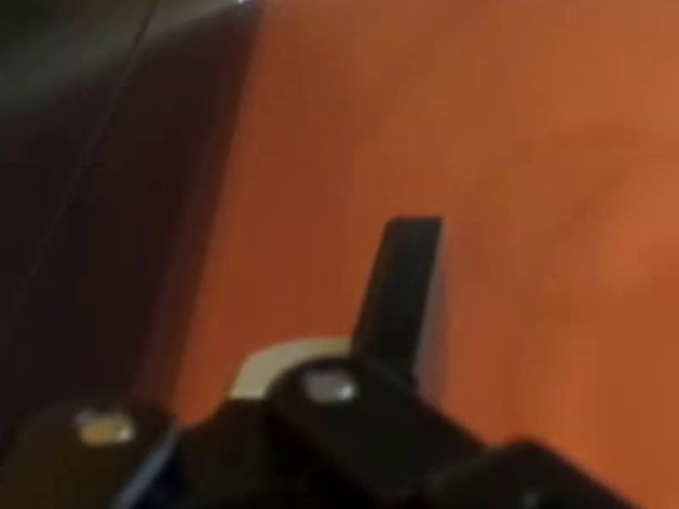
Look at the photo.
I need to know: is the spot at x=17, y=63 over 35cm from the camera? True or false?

true

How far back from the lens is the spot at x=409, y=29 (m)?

Depth: 0.881m.

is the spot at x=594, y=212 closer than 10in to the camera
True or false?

false

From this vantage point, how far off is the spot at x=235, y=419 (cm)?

It's about 12.6cm away.

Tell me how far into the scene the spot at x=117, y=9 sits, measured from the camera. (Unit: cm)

I'd say 82.3cm.

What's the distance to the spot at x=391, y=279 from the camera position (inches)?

I'd say 5.5in.

